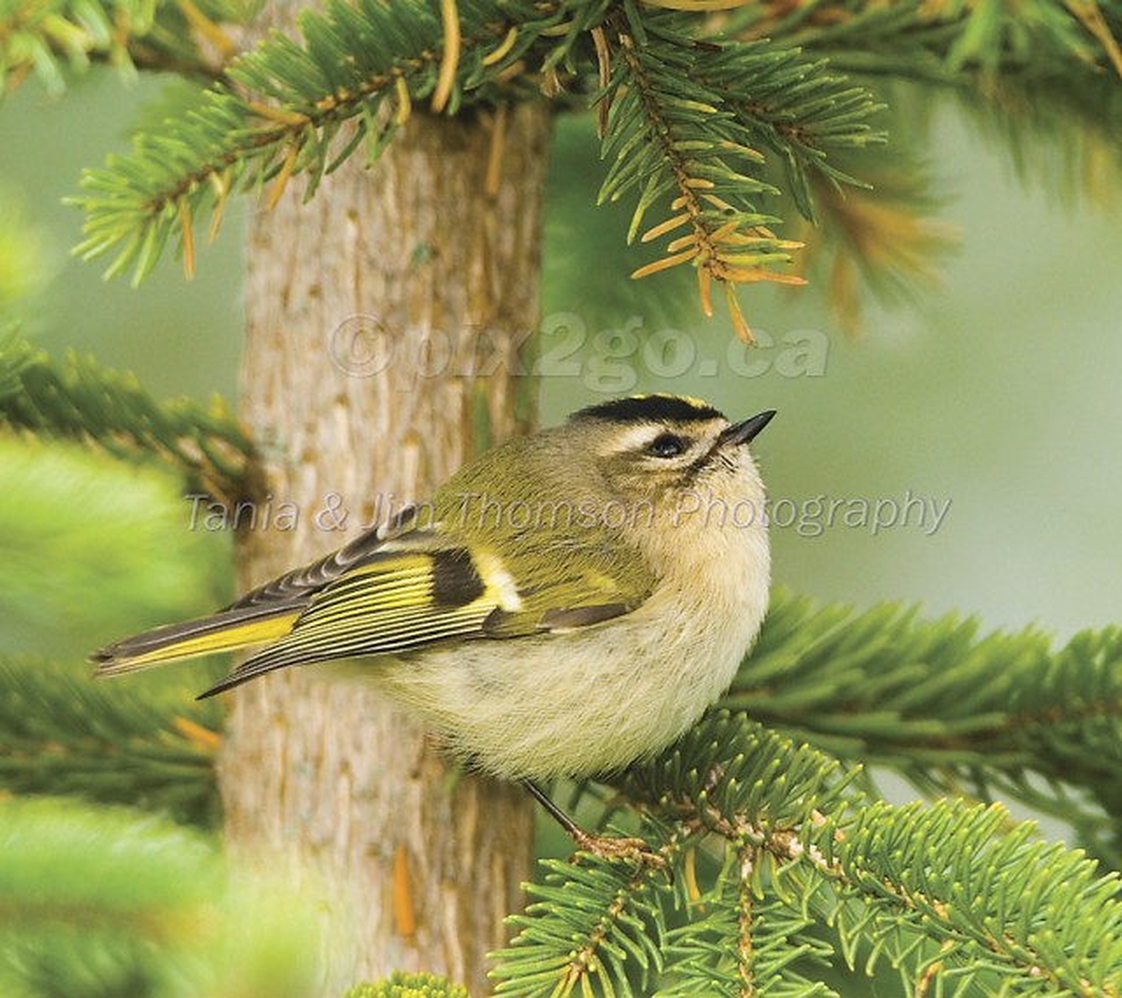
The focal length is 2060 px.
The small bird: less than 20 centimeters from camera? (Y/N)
N

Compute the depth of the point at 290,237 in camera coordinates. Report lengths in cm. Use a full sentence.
The distance between the camera and the point at 290,237 comes out to 24.8 centimeters.

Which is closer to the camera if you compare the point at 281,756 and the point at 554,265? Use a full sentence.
Between the point at 554,265 and the point at 281,756, the nearer to the camera turns out to be the point at 281,756.

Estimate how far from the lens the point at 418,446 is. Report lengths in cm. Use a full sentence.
The point at 418,446 is at a depth of 25.0 centimeters.

